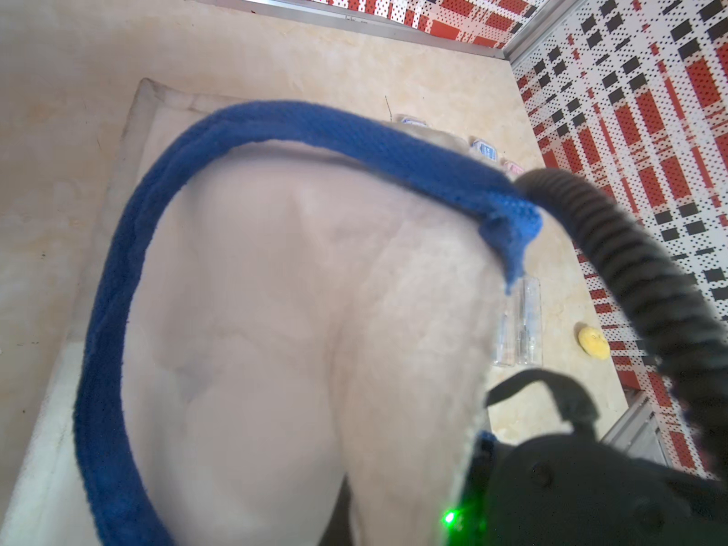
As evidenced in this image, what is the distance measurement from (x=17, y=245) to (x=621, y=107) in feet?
2.83

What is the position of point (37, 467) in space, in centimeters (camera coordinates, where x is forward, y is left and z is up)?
(23.3, 23.7, -13.3)

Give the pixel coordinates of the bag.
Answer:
[267, 307]

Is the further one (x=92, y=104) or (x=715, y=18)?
(x=715, y=18)

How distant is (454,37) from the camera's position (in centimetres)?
60.4

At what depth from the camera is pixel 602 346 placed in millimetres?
541

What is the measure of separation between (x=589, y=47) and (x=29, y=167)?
0.85 metres

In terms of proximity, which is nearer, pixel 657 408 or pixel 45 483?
pixel 45 483

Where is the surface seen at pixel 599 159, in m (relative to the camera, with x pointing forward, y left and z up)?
(0.602, -0.480, 0.218)

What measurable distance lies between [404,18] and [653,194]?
1.793 feet

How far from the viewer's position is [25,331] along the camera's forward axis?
24.5 cm

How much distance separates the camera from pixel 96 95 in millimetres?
299

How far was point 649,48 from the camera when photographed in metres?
0.50

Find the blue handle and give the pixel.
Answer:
[314, 128]

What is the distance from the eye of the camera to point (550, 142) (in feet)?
2.21

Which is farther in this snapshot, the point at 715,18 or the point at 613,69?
the point at 613,69

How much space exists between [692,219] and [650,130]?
16.4 centimetres

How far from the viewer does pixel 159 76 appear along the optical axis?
32.9cm

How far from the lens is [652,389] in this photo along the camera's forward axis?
61.3cm
